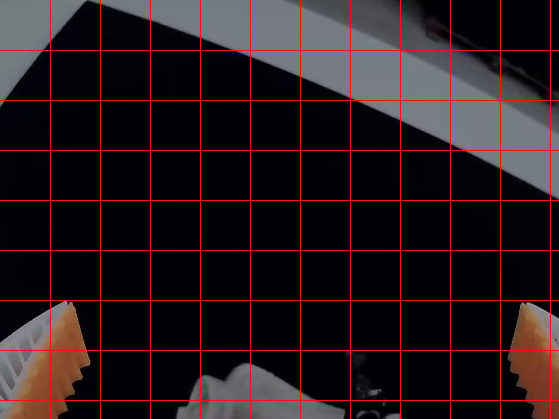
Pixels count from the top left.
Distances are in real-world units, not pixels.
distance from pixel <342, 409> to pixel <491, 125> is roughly 28.3 inches
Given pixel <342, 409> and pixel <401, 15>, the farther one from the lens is pixel <401, 15>.
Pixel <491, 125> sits 40.3 inches from the camera.
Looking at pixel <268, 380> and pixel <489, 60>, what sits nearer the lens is pixel <268, 380>.
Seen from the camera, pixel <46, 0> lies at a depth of 29.2 inches.
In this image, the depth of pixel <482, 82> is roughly 116.1 inches.
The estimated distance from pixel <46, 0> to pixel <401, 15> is 106.5 inches.
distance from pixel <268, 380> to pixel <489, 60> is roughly 125.9 inches
